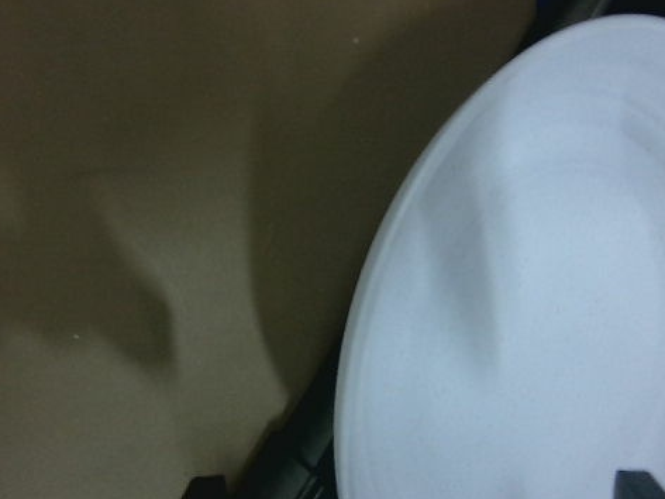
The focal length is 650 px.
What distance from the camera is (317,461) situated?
0.188 metres

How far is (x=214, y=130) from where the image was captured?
0.167m

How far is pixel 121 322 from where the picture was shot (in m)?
0.170

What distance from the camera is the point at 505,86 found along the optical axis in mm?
161

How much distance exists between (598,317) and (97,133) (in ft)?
0.558

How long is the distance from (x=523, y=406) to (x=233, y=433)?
0.096m

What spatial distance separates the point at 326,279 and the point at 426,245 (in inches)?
1.29

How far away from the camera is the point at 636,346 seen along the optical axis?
235 millimetres

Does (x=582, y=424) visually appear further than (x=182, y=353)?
Yes

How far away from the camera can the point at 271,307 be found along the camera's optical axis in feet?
0.616

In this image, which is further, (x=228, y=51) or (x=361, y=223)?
(x=361, y=223)

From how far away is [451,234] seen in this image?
182 millimetres

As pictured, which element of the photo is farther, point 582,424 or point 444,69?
point 582,424

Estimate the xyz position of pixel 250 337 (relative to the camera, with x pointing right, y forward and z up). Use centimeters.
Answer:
(-2.3, 18.7, -2.5)

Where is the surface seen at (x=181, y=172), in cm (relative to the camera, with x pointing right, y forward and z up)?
(-3.8, 16.6, 1.9)

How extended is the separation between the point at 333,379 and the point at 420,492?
1.76 inches

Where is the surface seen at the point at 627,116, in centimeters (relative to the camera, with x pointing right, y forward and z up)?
(9.0, 19.5, 4.0)

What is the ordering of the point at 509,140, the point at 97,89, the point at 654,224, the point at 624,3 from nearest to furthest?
the point at 97,89 < the point at 509,140 < the point at 624,3 < the point at 654,224

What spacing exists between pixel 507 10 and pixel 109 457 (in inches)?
6.77

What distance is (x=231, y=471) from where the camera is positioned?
0.645ft

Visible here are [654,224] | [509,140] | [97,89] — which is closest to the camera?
[97,89]

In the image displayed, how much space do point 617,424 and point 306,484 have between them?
0.125m

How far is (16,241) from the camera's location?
0.507 ft
